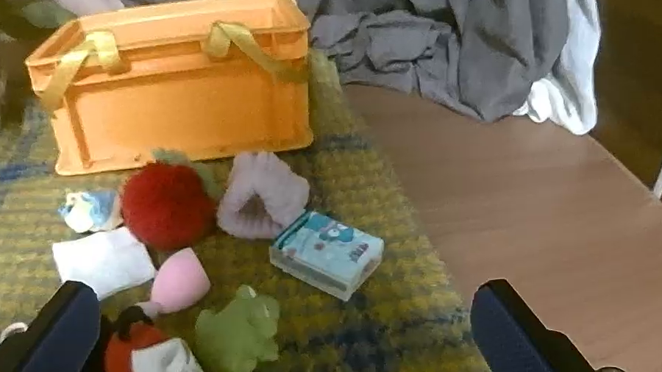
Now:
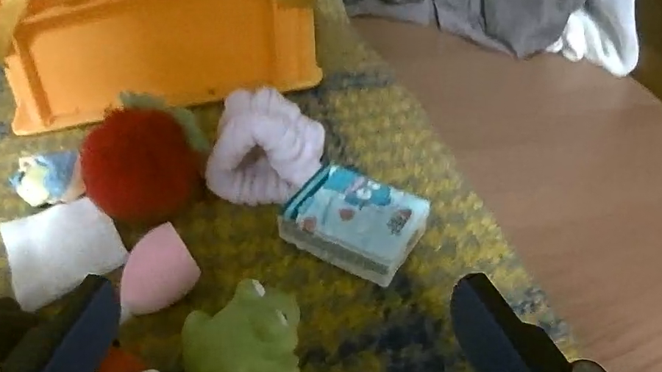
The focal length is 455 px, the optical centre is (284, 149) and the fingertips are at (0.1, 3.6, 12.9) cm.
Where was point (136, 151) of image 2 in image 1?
[165, 196]
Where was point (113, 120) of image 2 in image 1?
[147, 171]
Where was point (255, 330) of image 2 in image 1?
[248, 318]
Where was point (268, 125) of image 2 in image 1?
[265, 179]
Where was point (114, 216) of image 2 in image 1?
[146, 242]
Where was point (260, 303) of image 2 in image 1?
[252, 301]
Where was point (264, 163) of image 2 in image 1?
[261, 208]
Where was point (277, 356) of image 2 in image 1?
[263, 340]
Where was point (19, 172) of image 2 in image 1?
[67, 205]
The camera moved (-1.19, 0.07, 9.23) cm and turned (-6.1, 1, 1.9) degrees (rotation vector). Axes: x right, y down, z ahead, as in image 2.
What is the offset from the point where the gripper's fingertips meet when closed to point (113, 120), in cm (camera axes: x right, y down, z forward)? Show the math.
Match in image 1: (147, 171)
Lens distortion: too large to triangulate
Depth by eye ≈ 26.3 cm
Right of the camera ≈ -10.4 cm
Down from the camera ≈ -1.7 cm
Offset = (right, down, depth) − fingertips = (-10.4, -1.7, 26.3) − (0.1, 3.6, 12.9) = (-10.5, -5.3, 13.4) cm
Between the fingers? no
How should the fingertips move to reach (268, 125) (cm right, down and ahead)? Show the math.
Match in image 1: (265, 179)
Lens distortion: too large to triangulate
Depth by eye ≈ 25.8 cm
Right of the camera = (x − centre x) × depth ÷ focal length = (268 − 284) × 25.8 ÷ 455 = -0.9 cm
Down from the camera = (y − centre y) × depth ÷ focal length = (125 − 149) × 25.8 ÷ 455 = -1.4 cm
Offset = (right, down, depth) − fingertips = (-0.9, -1.4, 25.8) − (0.1, 3.6, 12.9) = (-1.0, -5.0, 12.9) cm
Between the fingers? no
